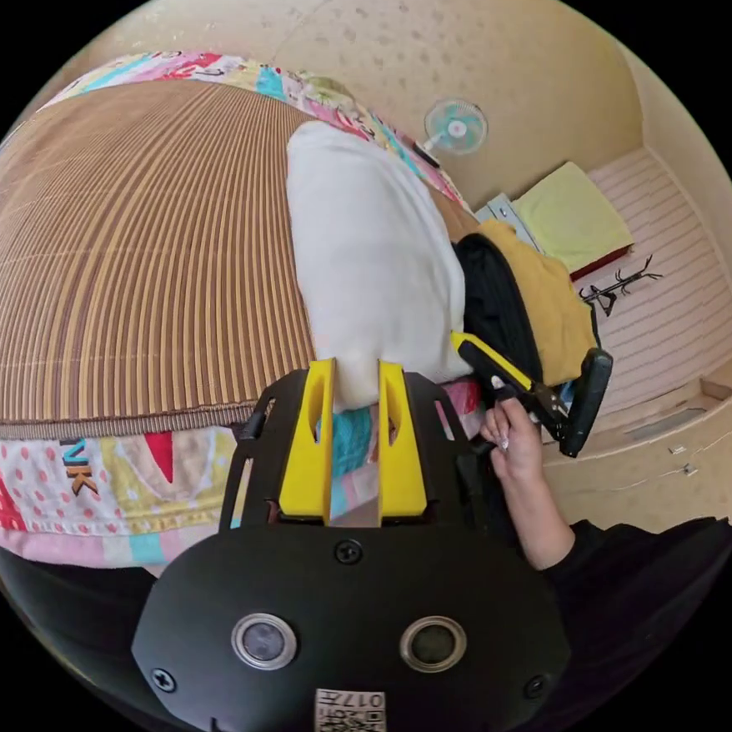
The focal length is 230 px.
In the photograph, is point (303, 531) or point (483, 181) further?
point (483, 181)

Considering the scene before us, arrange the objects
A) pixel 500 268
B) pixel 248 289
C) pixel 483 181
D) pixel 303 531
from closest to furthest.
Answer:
pixel 303 531 → pixel 248 289 → pixel 500 268 → pixel 483 181

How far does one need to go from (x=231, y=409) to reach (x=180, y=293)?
0.426 feet

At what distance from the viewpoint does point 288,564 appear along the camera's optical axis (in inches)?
1.66

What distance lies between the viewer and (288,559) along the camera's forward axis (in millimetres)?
43

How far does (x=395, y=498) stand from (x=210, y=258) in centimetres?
28.6

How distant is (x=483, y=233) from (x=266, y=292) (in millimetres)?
536

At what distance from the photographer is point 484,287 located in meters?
0.497

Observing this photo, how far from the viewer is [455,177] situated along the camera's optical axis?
6.137 feet

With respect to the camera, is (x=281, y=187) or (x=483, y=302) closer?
(x=281, y=187)

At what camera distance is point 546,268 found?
49.3cm

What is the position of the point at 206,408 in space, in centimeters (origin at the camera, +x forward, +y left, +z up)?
(17.9, 14.2, -3.7)

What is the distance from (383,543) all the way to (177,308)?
24.9 cm

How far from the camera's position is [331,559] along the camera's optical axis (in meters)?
0.044

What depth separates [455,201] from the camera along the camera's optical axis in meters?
1.251

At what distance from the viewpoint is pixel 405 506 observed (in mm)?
63

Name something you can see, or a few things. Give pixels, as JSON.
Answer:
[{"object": "patterned sheet", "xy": [122, 478]}, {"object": "striped mat", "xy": [139, 253]}, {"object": "white shirt", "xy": [368, 261]}]

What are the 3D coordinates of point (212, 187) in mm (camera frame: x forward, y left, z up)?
(235, 219, 259)
